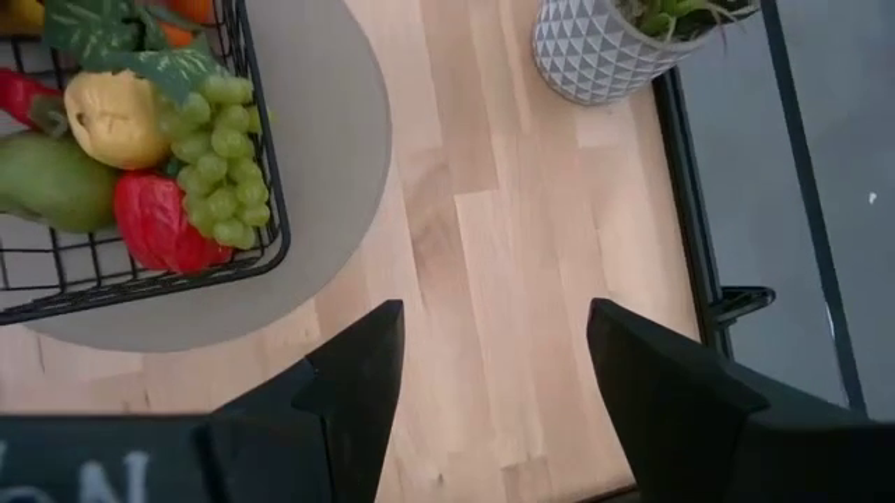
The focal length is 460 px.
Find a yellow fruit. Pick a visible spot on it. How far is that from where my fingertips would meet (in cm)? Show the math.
Where the fingertips would meet: pixel (490, 325), depth: about 10.9 cm
Yellow fruit: pixel (120, 119), depth: about 25.6 cm
Ahead = object depth - fingertip depth = 25.6 - 10.9 = 14.7 cm
Right of the fingertips: about -19.6 cm
Down from the fingertips: about -9.2 cm
Straight-line distance = sqrt(ahead^2 + right^2 + down^2) = sqrt(14.7^2 + (-19.6)^2 + (-9.2)^2) = 26.2 cm
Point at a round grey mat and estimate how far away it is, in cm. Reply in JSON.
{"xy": [329, 182], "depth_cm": 38.7}
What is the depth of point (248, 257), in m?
0.33
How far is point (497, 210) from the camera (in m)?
0.42
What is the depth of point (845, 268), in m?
1.71
